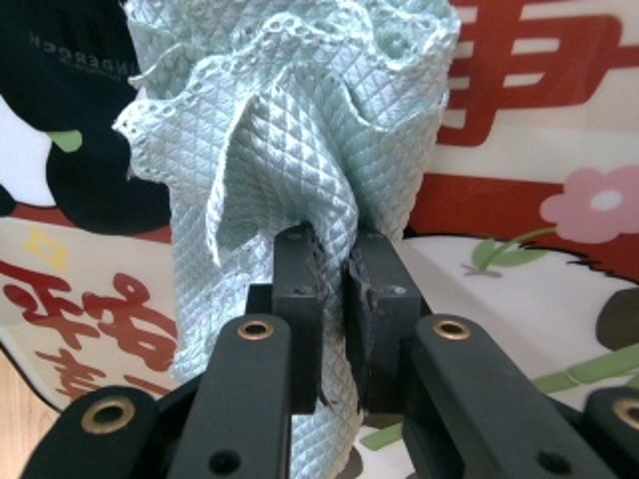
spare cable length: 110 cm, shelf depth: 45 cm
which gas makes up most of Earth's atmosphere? Nitrogen
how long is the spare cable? 110 cm
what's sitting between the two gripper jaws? A bunched-up piece of fabric is between the jaws.
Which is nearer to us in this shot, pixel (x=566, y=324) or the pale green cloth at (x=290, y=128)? pale green cloth at (x=290, y=128)
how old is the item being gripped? I can't tell its age from the photo.
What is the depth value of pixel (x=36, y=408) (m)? 0.258
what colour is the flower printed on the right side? The printed flower is pink.
